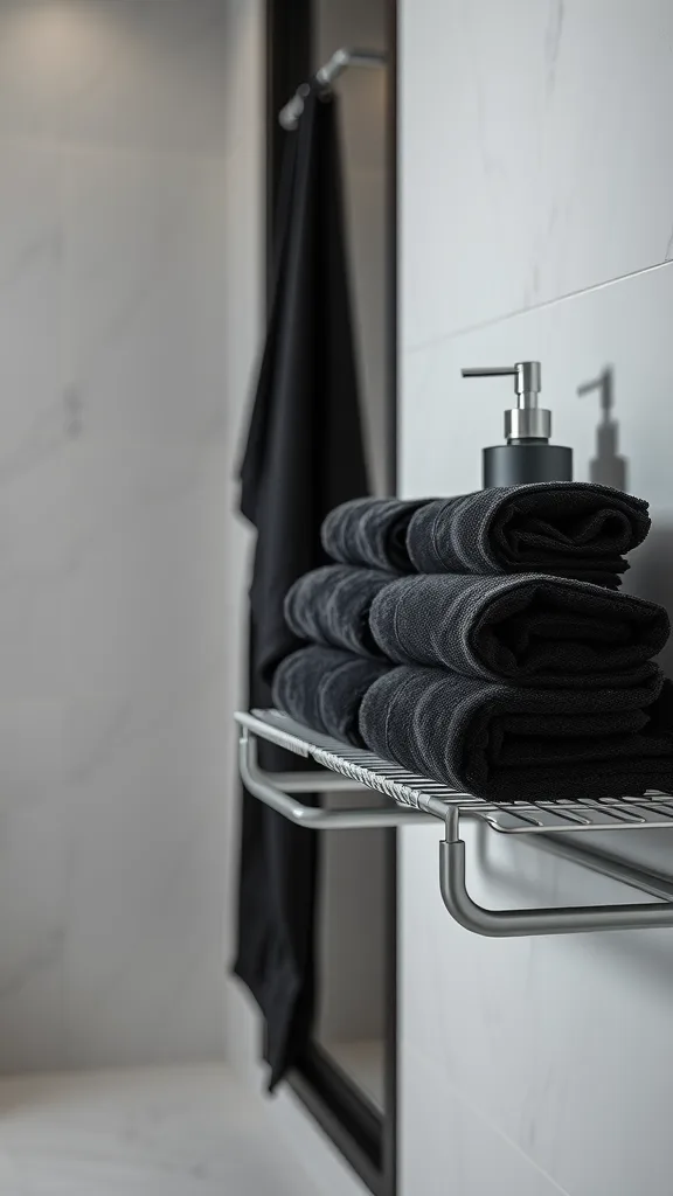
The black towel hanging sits 2.51 m from the camera.
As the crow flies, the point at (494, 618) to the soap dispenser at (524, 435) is 0.26 m.
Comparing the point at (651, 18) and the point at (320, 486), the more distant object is the point at (320, 486).
